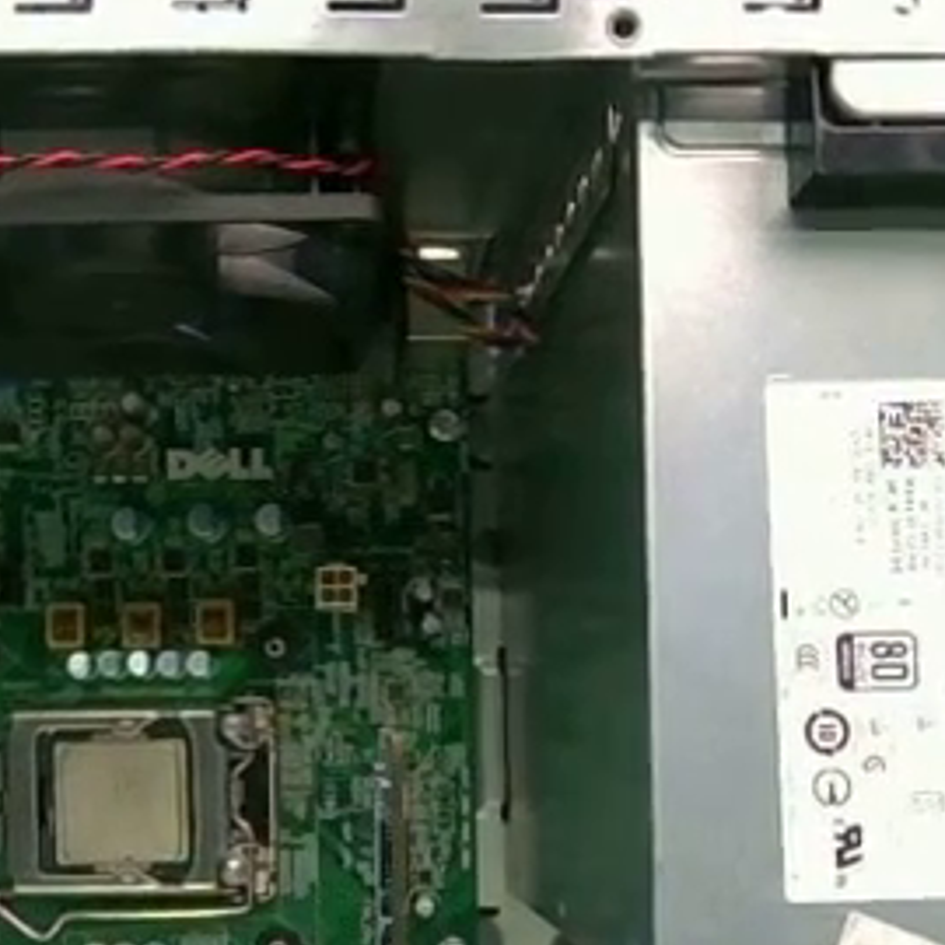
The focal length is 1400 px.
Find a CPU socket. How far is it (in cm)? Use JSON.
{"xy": [120, 799], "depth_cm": 34.0}
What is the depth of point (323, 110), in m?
0.21
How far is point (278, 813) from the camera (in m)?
0.34
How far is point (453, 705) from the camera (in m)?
0.35
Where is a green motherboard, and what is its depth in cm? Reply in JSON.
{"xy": [106, 596], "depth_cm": 34.6}
